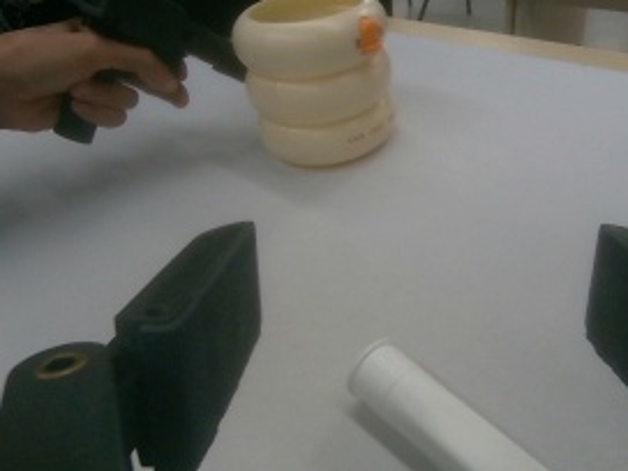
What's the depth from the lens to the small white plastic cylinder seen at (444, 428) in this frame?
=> About 173 mm.
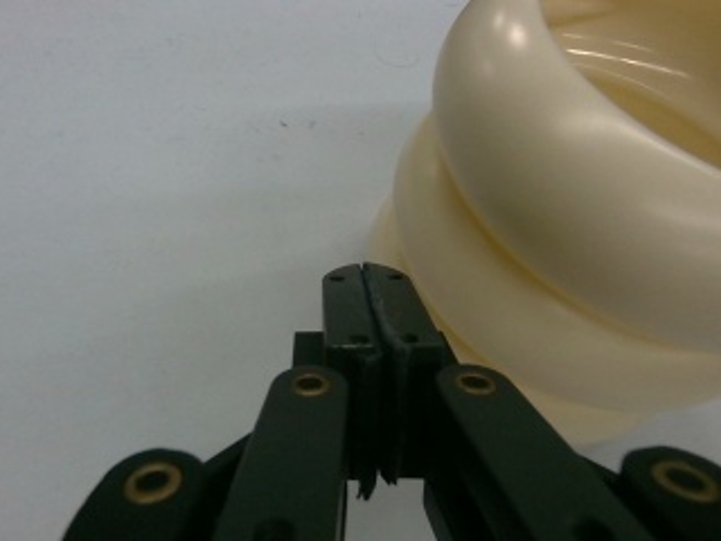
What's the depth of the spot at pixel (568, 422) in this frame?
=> About 133 mm.
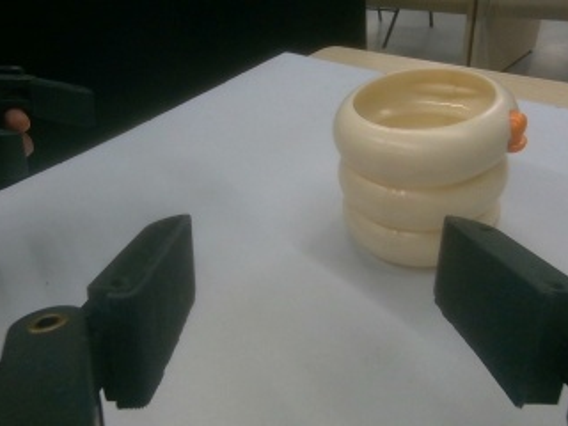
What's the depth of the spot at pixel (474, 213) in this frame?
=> About 221 mm.
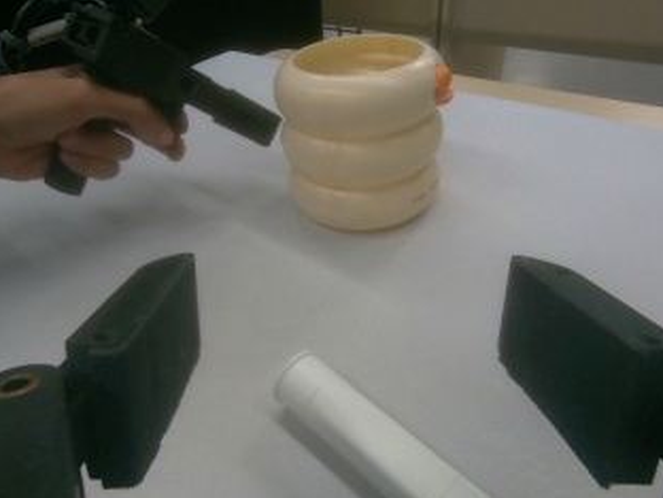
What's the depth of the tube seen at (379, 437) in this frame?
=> About 172 mm.
